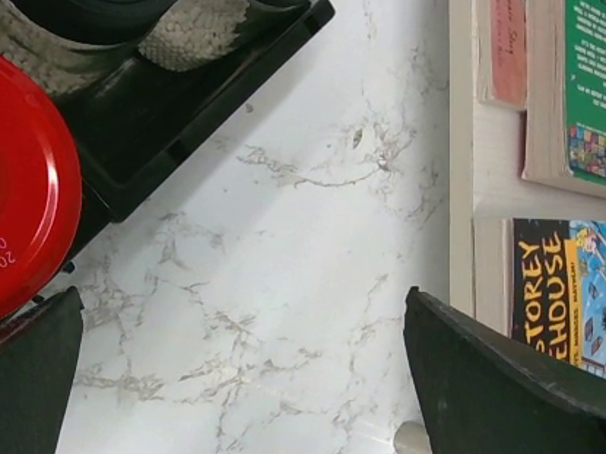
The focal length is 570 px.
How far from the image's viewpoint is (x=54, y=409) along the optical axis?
125 millimetres

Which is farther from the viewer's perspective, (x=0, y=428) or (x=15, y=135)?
(x=15, y=135)

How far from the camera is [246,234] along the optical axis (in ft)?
1.040

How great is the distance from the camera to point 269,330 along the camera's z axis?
1.063 ft

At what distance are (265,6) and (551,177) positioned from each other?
0.203m

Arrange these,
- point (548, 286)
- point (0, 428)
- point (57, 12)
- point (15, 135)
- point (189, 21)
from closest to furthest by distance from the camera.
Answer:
1. point (0, 428)
2. point (15, 135)
3. point (57, 12)
4. point (189, 21)
5. point (548, 286)

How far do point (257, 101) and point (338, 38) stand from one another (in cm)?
7.6

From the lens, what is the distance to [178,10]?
24.0 cm

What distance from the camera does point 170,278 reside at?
0.947ft

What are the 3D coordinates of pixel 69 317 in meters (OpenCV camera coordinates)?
(-0.058, 0.022, 0.136)

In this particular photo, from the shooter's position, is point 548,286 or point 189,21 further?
point 548,286

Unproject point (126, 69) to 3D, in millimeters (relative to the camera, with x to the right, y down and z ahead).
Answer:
(-88, -78, 275)

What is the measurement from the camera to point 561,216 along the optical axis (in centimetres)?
37.9

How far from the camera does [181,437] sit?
29.0 centimetres

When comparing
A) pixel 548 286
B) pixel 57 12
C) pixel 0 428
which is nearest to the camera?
pixel 0 428

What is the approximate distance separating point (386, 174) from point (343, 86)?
0.064m

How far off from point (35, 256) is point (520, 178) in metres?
0.302

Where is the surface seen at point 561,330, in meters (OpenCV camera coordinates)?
(0.145, 0.059, 0.337)

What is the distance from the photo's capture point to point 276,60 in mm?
235

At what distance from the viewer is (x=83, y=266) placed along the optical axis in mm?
263

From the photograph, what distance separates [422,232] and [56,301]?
0.998 ft

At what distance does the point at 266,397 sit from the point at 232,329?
46mm

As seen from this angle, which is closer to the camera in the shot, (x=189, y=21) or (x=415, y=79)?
(x=189, y=21)
